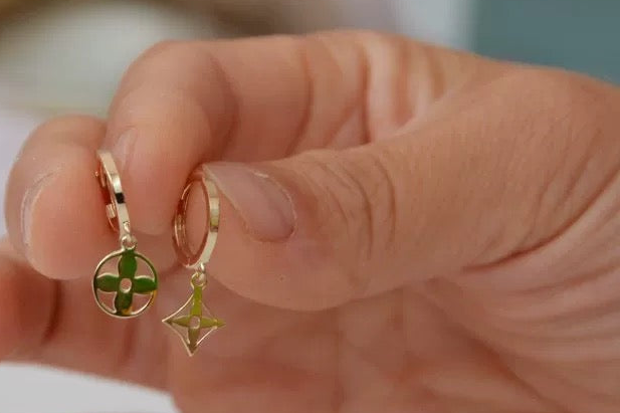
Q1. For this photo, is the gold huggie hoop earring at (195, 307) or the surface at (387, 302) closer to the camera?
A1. The gold huggie hoop earring at (195, 307) is in front.

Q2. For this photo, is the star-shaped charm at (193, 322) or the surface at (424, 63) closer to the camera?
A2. The star-shaped charm at (193, 322) is in front.

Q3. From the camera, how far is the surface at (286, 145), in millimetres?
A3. Roughly 250 mm from the viewpoint.

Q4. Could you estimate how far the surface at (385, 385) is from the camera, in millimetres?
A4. Close to 253 mm.

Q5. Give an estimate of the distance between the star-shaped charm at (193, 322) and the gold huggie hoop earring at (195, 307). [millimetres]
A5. That's roughly 4 mm.

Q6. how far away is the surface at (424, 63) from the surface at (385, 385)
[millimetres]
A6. About 53 mm apart.

